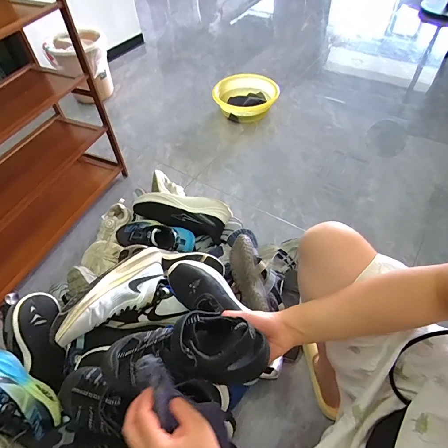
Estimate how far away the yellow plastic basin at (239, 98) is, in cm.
149.7
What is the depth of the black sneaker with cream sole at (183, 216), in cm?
93.1
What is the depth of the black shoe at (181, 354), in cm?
42.8
